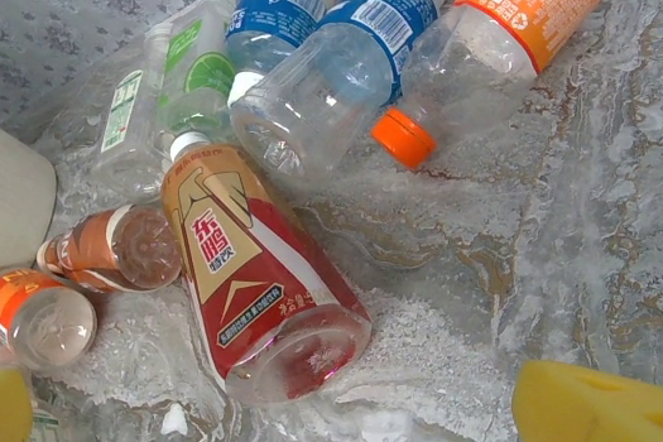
[request] In a coordinate system for this image where y increases upward, would the white cap seen at (185, 139) get a higher y value than the red-and-gold labelled bottle seen at (283, 321)?
[reply] Yes
[request] Do you agree or disagree: the gripper isn't to the left of the white cap seen at (185, 139) in the wrist camera image.
[reply] Agree
[request] Facing the lens head-on, would the white cap seen at (185, 139) be off to your right or left?
[reply] Right
[request] Sliding a ruler held flat across the picture from its top edge downward, which of the white cap seen at (185, 139) or the red-and-gold labelled bottle seen at (283, 321) does the ruler reach first?
[reply] The white cap
